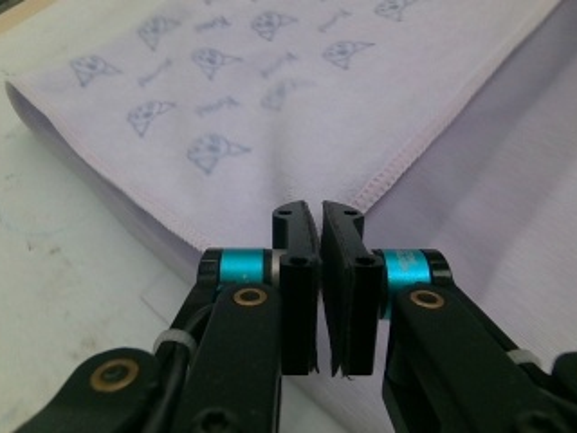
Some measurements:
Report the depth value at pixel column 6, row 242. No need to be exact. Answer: 19 centimetres
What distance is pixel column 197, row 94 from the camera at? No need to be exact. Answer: 23 centimetres
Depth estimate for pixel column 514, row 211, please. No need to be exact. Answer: 18 centimetres
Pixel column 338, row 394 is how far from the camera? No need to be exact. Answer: 14 centimetres
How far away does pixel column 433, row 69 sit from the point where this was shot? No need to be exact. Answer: 22 centimetres
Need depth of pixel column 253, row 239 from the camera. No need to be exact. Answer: 17 centimetres
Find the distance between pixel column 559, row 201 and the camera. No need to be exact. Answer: 18 centimetres
